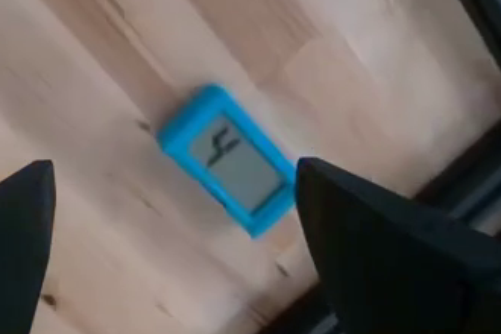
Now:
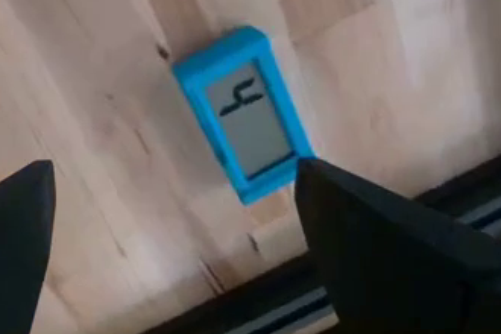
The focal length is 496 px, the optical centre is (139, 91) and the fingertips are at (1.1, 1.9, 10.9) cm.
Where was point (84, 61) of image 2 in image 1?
[78, 150]
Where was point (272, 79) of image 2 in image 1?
[243, 123]
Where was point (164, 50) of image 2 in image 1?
[145, 124]
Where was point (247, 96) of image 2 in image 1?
[226, 144]
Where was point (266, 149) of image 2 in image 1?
[259, 184]
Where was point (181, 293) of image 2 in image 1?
[230, 333]
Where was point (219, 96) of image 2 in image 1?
[201, 150]
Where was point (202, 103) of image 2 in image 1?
[188, 160]
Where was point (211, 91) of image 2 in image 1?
[193, 148]
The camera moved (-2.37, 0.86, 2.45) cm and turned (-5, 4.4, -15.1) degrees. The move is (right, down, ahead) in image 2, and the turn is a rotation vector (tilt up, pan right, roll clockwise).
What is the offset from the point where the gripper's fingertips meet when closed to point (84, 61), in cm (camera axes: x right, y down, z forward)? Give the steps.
Same point in image 1: (78, 150)
Lens distortion: small
With the camera's turn undone = (78, 150) rotated by (5, -4.4, 15.1) degrees = (32, 84)
Disparity in x = 32 - 84 = -52 px
Pixels from centre = 32 - 139 = -107 px
Depth = (focal length * move right - pixels from centre * move ahead) / disparity = (496 * (-2.37) - (-107) * 2.45) / (-52) = (-1175.52 - (-262.15)) / (-52) = -913.37 / (-52) = 17.6 cm
Right of the camera = (x - centre x) * depth / focal length = (84 - 139) * 17.6 / 496 = -2.0 cm
Down from the camera = (y - centre y) * depth / focal length = (61 - 91) * 17.6 / 496 = -1.1 cm
From the fingertips = (right, down, depth) - fingertips = (-2.0, -1.1, 17.6) - (1.1, 1.9, 10.9) = (-3.1, -3.0, 6.7) cm
Is that point where the fingertips would close? no
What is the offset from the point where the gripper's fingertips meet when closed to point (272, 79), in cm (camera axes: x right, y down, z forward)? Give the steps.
Same point in image 1: (243, 123)
Lens distortion: small
With the camera's turn undone = (243, 123) rotated by (5, -4.4, 15.1) degrees = (198, 101)
Disparity in x = 198 - 272 = -74 px
Pixels from centre = 198 - 139 = 59 px
Depth = (focal length * move right - pixels from centre * move ahead) / disparity = (496 * (-2.37) - 59 * 2.45) / (-74) = (-1175.52 - 144.55) / (-74) = -1320.07 / (-74) = 17.8 cm
Right of the camera = (x - centre x) * depth / focal length = (272 - 139) * 17.8 / 496 = 4.8 cm
Down from the camera = (y - centre y) * depth / focal length = (79 - 91) * 17.8 / 496 = -0.4 cm
From the fingertips = (right, down, depth) - fingertips = (4.8, -0.4, 17.8) - (1.1, 1.9, 10.9) = (3.7, -2.3, 6.9) cm
Is that point where the fingertips would close? no
